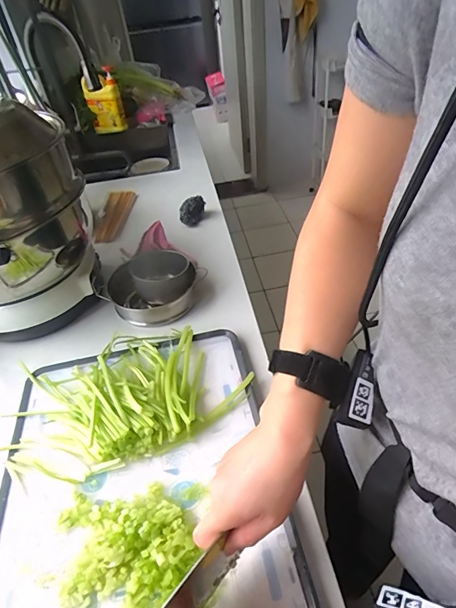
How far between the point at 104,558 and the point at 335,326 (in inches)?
13.17

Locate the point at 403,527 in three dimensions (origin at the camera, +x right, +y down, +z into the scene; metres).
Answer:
(0.159, 0.202, 0.336)

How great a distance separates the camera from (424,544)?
31.5 cm

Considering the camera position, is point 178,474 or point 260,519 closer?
point 260,519

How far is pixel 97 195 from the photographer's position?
1.084m

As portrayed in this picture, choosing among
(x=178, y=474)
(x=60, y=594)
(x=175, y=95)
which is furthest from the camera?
(x=175, y=95)

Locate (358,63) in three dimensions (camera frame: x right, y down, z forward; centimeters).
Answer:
(8.4, -15.4, 24.9)

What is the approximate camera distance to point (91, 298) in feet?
2.359

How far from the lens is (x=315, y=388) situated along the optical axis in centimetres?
33.3

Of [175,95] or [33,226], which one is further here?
[175,95]

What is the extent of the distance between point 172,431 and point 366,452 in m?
0.238

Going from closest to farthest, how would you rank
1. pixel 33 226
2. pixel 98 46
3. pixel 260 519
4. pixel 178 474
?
pixel 260 519, pixel 178 474, pixel 33 226, pixel 98 46

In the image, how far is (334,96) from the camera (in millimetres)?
2393

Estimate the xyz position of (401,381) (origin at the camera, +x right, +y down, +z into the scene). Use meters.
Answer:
(0.124, 0.055, 0.268)

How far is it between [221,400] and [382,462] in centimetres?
25.3

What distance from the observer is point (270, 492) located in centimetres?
31.7

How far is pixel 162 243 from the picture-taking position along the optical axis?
0.750 m

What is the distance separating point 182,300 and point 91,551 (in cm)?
39.7

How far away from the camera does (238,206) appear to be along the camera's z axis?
270.2 centimetres

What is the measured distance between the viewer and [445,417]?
0.214m

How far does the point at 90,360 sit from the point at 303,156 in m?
2.432

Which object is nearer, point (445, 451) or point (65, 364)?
point (445, 451)

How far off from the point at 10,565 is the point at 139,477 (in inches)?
6.14
